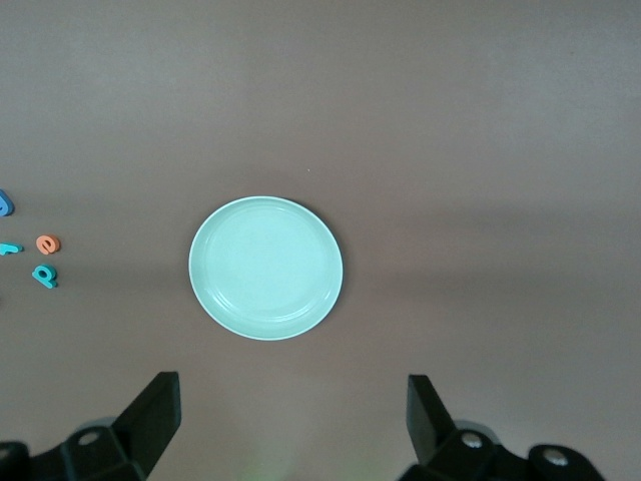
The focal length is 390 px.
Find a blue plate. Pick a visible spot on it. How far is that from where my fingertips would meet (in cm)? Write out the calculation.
Where the fingertips would meet: pixel (297, 383), depth ~ 16.4 cm
Blue plate: pixel (265, 265), depth ~ 51.9 cm
Forward = object depth - fingertip depth = 51.9 - 16.4 = 35.5 cm
Right of the fingertips ~ -6.5 cm
Down from the fingertips ~ -2.9 cm
Distance = sqrt(forward**2 + right**2 + down**2) = sqrt(35.5**2 + (-6.5)**2 + (-2.9)**2) = 36.2 cm
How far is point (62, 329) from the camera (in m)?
0.56
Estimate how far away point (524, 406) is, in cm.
57.7
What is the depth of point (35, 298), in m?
0.55
